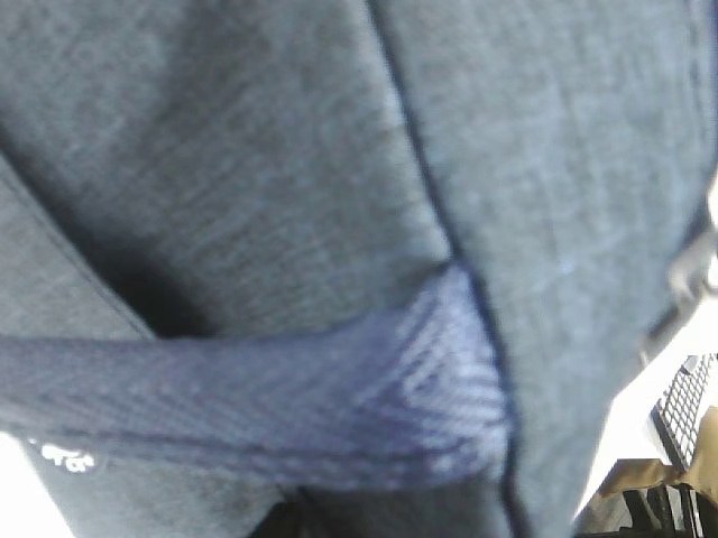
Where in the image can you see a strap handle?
[282,409]

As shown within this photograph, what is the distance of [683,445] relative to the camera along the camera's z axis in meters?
0.645

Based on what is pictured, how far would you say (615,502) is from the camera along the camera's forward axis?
1.001 metres

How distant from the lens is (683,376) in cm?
66.9
